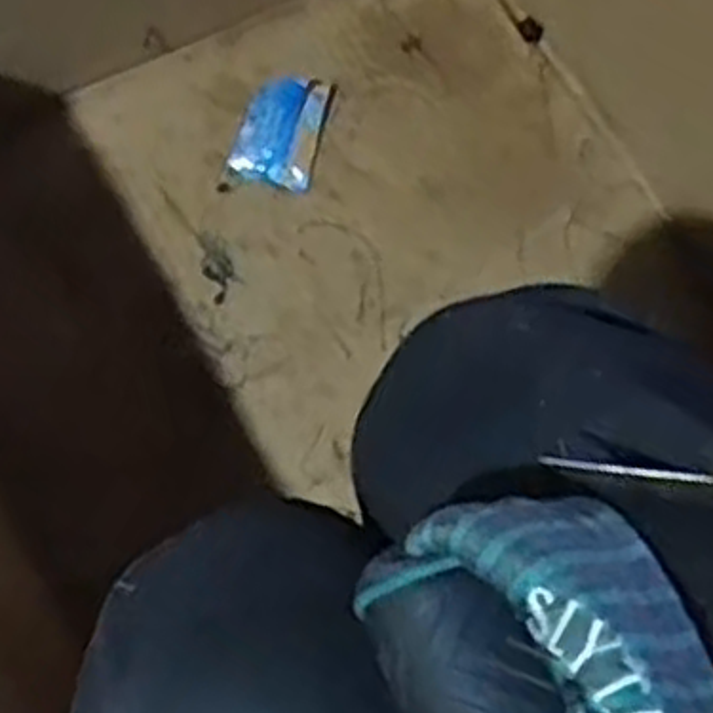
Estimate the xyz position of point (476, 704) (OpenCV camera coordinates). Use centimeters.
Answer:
(2.6, 7.5, 26.5)

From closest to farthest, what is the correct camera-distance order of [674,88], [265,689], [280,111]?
1. [265,689]
2. [674,88]
3. [280,111]

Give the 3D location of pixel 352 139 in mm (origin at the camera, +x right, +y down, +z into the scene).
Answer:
(-3, -144, 842)

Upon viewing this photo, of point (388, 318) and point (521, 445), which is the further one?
point (388, 318)

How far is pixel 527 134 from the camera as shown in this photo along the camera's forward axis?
85.2 centimetres

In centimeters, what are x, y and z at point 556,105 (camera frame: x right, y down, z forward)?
(13.4, -16.9, 85.6)

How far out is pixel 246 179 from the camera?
2.678 ft

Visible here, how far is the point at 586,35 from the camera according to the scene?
81.7 cm

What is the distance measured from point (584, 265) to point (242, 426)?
24.7cm

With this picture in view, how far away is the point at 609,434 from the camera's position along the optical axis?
315 millimetres

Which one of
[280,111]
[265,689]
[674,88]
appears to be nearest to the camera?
[265,689]

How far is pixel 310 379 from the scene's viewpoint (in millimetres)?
771

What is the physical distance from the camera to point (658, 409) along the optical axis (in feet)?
1.054

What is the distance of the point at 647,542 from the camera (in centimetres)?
27.0

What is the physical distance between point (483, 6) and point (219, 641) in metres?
0.664

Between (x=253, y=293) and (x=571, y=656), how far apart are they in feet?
1.868

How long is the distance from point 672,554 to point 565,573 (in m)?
0.033

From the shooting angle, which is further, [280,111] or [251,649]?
[280,111]

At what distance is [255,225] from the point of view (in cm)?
80.9

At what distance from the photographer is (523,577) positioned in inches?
9.98

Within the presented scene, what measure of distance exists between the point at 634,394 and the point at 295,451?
17.78 inches

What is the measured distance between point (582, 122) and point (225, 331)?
0.279 meters

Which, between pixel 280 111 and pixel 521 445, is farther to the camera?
pixel 280 111
